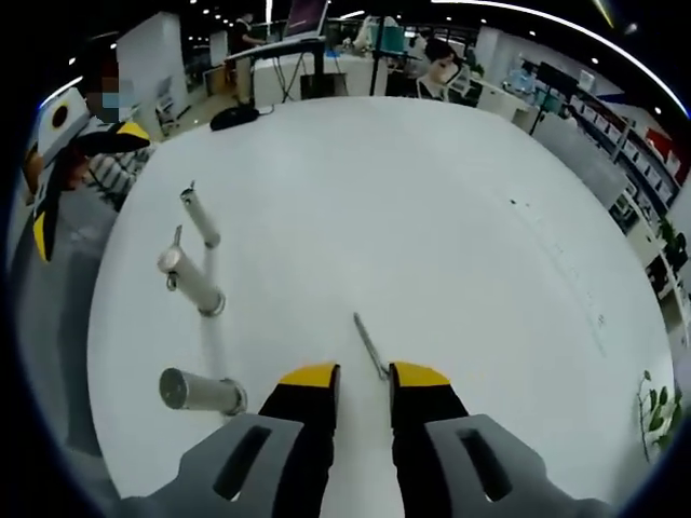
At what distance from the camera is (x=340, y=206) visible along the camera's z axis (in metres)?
0.225

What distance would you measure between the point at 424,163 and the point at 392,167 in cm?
5.7

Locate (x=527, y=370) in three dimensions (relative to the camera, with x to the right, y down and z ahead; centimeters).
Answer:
(14.4, 9.0, 13.8)

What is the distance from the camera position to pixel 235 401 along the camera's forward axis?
109 millimetres

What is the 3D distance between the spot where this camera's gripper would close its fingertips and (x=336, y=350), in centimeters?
2.7

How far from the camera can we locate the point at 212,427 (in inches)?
3.99

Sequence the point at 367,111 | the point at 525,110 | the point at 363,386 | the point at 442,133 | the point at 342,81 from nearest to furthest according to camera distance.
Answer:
the point at 363,386 → the point at 442,133 → the point at 367,111 → the point at 342,81 → the point at 525,110

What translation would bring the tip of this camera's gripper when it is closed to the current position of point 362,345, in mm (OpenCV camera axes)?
(0, -6, 23)

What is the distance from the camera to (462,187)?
0.886ft

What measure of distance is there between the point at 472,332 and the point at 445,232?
104mm

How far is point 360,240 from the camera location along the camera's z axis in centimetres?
20.2

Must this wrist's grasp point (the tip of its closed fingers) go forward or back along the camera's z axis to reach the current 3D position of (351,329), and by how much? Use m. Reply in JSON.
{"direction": "forward", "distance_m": 0.029}

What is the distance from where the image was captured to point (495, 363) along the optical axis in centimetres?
14.3

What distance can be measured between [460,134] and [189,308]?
0.539 metres

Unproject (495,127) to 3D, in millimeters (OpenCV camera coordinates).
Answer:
(415, -409, 507)

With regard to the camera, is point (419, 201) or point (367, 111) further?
point (367, 111)

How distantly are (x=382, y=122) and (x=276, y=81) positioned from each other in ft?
5.499

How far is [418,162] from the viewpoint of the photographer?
294 millimetres

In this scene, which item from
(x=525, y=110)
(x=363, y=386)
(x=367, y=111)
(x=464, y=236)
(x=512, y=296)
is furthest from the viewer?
(x=525, y=110)

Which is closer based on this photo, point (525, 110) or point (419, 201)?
point (419, 201)

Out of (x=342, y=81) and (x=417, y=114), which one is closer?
(x=417, y=114)

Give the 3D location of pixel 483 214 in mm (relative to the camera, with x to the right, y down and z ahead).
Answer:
(152, -60, 243)

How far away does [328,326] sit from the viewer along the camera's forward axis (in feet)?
0.508

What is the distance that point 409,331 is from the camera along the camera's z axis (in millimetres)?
156

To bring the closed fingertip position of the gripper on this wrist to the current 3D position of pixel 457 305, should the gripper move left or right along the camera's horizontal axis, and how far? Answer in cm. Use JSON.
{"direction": "right", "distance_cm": 7.7}

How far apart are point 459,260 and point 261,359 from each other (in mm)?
184

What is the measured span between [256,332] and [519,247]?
0.278m
